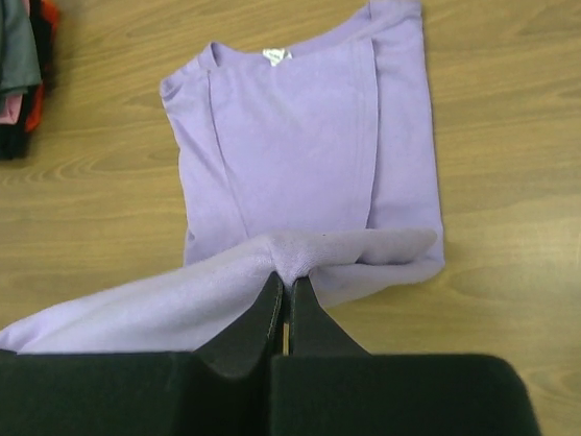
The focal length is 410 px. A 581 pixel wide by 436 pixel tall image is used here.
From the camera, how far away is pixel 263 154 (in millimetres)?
411

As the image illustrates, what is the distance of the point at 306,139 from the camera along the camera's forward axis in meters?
0.393

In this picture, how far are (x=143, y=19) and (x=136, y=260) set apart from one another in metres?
0.301

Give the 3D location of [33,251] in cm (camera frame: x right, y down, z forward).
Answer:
(-33.5, 4.4, 54.2)

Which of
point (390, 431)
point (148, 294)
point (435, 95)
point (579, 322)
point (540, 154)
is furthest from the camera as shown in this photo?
point (435, 95)

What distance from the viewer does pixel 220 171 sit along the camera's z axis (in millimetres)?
428

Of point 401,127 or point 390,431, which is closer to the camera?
point 390,431

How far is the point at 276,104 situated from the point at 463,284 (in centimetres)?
24.3

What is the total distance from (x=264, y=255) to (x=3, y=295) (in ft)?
1.848

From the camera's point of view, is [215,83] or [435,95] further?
[215,83]

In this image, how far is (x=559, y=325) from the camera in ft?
0.916

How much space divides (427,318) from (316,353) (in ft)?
0.883

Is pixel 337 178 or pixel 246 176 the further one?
pixel 246 176

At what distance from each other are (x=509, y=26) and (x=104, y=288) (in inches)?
18.98

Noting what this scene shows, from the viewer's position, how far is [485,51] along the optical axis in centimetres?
33.3

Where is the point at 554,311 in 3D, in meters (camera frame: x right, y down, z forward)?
(0.189, 0.067, 0.282)

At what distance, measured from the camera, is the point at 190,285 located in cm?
16.4

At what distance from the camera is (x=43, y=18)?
0.569 m

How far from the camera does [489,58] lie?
0.330m

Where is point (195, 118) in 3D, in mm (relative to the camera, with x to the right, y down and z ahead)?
(-100, -105, 439)

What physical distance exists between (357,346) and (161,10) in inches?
21.21

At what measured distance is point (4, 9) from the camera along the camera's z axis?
0.507 metres

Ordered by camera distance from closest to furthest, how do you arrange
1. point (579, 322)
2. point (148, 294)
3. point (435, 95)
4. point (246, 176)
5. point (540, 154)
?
point (148, 294) < point (579, 322) < point (540, 154) < point (435, 95) < point (246, 176)
